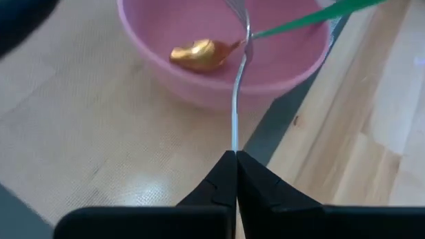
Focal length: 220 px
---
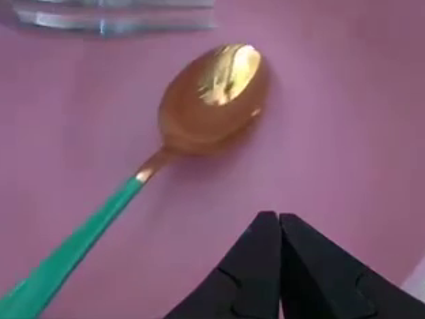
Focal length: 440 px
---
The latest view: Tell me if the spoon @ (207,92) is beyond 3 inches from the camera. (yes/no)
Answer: yes
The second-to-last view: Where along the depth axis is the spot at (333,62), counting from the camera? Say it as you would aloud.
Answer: ten inches
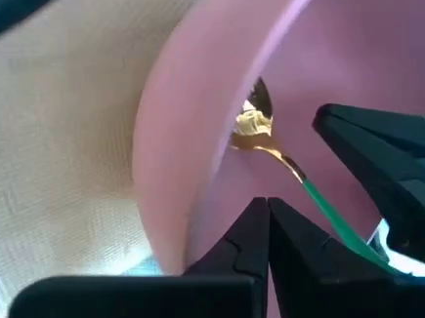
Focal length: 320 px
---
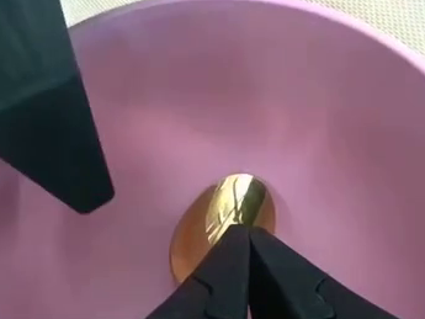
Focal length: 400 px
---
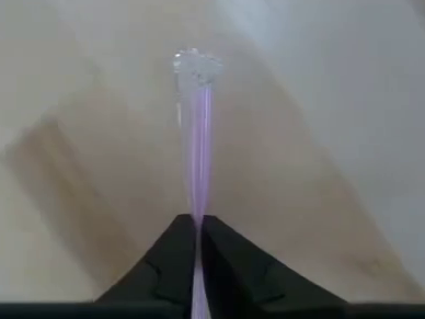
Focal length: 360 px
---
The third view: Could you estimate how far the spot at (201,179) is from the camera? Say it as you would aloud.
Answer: three inches
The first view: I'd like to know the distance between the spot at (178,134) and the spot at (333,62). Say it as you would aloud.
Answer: seven inches
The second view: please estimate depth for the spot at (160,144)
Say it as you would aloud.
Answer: seven inches
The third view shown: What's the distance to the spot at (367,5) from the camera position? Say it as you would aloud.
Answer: five inches
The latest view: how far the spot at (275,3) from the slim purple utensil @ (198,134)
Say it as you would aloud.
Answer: two inches
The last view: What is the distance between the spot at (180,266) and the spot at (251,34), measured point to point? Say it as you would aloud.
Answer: three inches
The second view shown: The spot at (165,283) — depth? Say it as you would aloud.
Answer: six inches
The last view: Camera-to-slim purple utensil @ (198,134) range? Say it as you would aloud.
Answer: five inches
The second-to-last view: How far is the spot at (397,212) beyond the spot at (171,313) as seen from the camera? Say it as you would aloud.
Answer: three inches
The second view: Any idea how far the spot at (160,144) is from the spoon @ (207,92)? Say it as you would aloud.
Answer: one inch
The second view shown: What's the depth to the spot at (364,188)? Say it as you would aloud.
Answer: six inches
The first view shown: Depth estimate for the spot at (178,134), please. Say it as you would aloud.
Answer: eight inches
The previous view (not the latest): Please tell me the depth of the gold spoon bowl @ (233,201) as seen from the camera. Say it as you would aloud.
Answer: six inches
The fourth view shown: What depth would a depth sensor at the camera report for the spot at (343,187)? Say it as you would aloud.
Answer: six inches
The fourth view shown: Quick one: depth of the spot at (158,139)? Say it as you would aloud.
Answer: six inches
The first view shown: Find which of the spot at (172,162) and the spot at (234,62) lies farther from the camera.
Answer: the spot at (234,62)
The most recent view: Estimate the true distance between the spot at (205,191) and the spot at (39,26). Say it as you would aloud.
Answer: three inches
